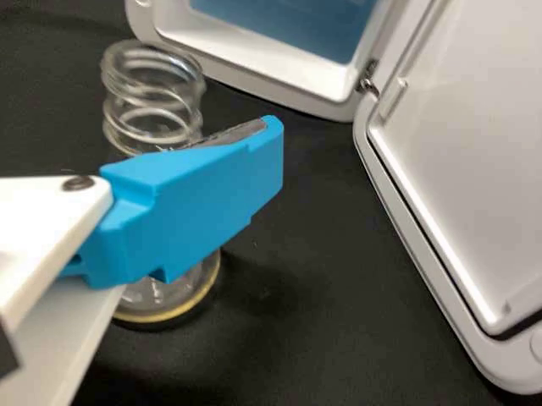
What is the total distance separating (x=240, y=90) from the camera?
401 millimetres

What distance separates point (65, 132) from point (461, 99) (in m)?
0.298

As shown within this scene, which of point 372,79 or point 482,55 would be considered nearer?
point 482,55

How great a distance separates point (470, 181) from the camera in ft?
0.809

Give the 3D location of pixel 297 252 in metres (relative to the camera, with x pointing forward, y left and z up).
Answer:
(0.269, -0.022, -0.036)

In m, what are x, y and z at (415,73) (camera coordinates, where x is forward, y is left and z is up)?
(0.300, -0.119, 0.105)

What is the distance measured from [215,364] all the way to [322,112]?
278mm

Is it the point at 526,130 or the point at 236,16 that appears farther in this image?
the point at 236,16

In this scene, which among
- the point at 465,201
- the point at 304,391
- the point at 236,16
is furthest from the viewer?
the point at 236,16

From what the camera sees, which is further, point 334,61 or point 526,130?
point 334,61

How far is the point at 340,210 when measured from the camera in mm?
310

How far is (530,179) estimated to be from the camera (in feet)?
0.685

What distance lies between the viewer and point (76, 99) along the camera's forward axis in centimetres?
32.7

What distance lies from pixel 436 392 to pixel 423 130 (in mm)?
183

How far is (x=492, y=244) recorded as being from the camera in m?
0.230

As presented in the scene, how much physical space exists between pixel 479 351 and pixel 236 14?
407 mm

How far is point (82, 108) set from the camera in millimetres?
321

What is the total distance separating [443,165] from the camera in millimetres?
268

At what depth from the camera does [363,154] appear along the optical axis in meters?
0.351

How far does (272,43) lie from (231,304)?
32.1 centimetres

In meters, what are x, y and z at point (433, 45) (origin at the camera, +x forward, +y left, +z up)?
(0.283, -0.126, 0.120)

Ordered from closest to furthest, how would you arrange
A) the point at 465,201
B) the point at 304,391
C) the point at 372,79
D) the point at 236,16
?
the point at 304,391, the point at 465,201, the point at 372,79, the point at 236,16

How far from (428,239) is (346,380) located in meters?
0.121
